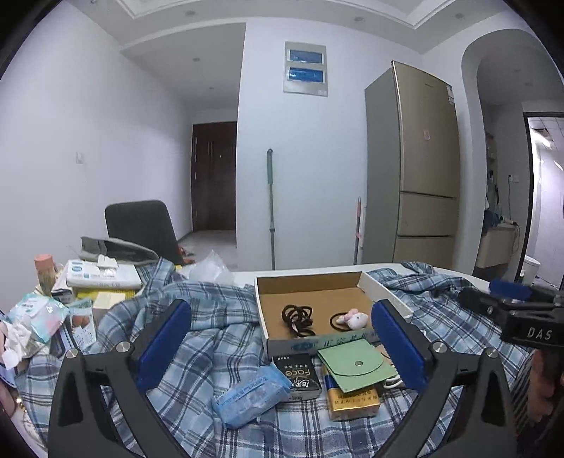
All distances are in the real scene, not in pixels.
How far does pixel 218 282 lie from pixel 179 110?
12.007ft

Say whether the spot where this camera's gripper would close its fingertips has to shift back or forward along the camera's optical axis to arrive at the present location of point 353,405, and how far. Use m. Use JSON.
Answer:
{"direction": "forward", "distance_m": 0.031}

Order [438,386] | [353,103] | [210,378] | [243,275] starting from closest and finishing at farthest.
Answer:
[438,386] < [210,378] < [243,275] < [353,103]

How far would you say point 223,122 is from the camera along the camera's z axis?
3625 mm

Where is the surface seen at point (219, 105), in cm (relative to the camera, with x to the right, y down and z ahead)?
(-116.0, -248.1, 338.4)

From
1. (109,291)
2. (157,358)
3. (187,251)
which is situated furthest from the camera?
(187,251)

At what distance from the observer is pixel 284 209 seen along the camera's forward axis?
4.891ft

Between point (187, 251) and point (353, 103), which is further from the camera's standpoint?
point (187, 251)

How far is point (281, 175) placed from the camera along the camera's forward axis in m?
1.438

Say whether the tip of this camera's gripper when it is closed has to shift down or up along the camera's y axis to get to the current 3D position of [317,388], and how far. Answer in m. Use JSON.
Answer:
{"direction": "down", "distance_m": 0.129}

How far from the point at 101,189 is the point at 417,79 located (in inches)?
98.93

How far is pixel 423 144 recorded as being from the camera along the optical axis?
37.63 inches

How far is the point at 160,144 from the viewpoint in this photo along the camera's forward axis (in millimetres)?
2467

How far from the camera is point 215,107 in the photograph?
352.0 centimetres

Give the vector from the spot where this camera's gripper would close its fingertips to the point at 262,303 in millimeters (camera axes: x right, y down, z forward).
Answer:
(-36, 88, 260)

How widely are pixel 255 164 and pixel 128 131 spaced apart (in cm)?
157.8

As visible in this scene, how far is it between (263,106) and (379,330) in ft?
5.131

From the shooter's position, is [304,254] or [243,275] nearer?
[243,275]

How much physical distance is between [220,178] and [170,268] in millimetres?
3733

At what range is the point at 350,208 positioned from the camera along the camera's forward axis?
1523 millimetres

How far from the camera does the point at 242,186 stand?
56.44 inches

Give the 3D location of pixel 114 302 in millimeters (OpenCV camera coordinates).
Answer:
(-257, 99, 248)

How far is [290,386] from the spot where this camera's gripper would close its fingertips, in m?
0.122

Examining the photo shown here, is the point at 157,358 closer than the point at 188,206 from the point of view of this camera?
Yes

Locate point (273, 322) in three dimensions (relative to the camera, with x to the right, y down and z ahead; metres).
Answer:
(-0.014, 0.138, 0.334)

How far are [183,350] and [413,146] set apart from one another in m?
1.299

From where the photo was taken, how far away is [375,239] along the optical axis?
1397 mm
